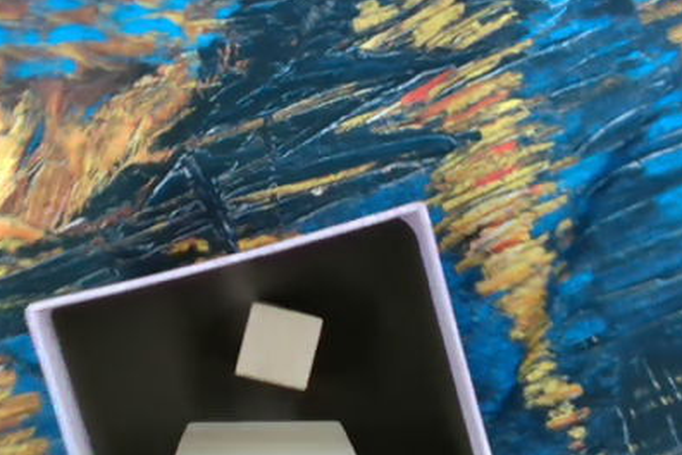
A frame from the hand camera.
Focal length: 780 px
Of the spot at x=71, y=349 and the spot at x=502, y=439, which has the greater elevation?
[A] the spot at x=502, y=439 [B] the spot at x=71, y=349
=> B
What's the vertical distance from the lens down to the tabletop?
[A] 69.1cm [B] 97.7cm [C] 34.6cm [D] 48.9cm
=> C
